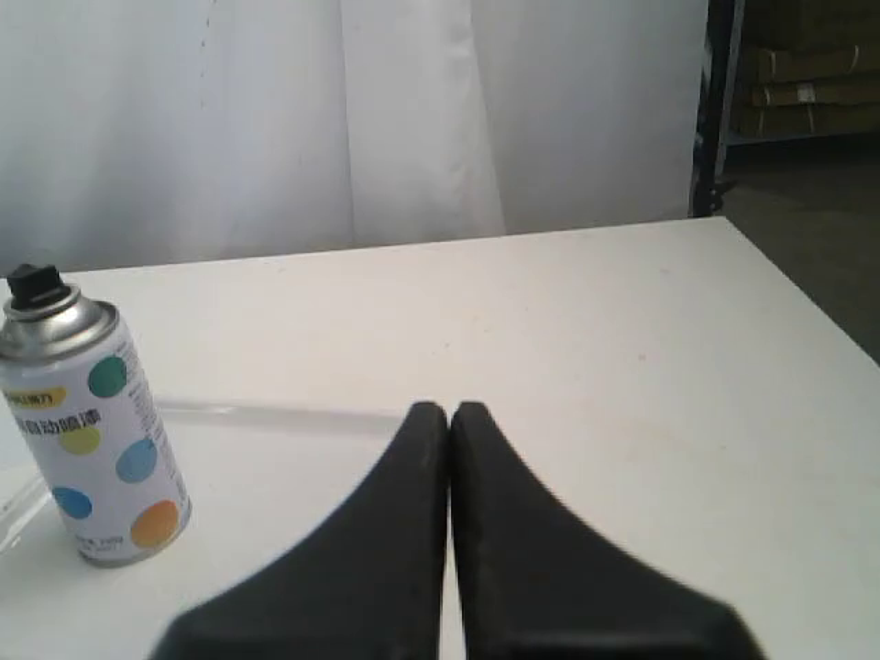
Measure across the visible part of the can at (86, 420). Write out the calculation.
Real span ≈ 16.3 cm
Opposite edges: (30, 265), (137, 560)
Span in pixels = √((137 − 30)² + (560 − 265)²) = 314 px
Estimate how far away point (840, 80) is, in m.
3.299
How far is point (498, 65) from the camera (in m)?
0.799
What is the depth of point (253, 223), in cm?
82.6
